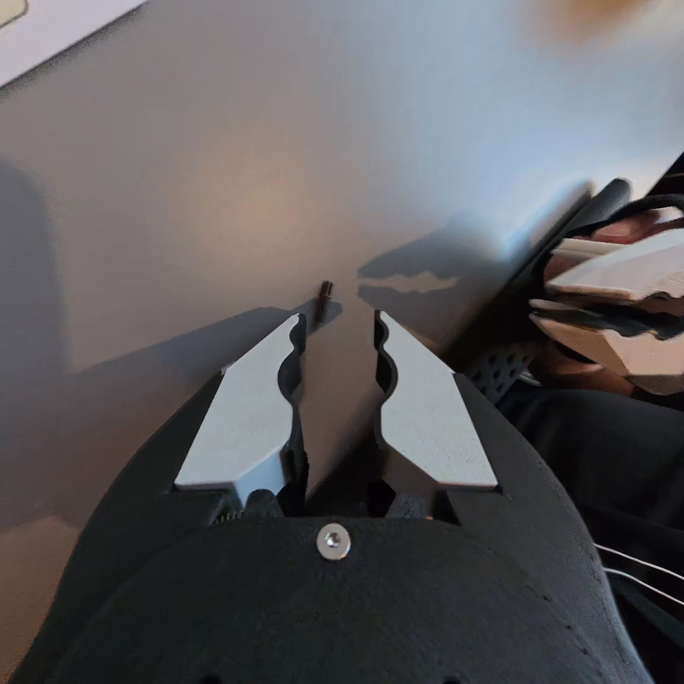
Question: The spot at column 503, row 509 is how far from the camera in m? Leave out the unit.
Answer: 0.058

Question: Let me check the distance from the spot at column 633, row 584 to the spot at column 683, row 196. I need it in m. Leave out the unit.
Answer: 0.270

Question: Is the spot at column 469, row 13 nearer the camera than the spot at column 595, row 398 is? (Y/N)
Answer: Y

Question: Tell me the distance from the viewpoint to the spot at column 425, row 223. I need it in m. Leave out the unit.
Answer: 0.184

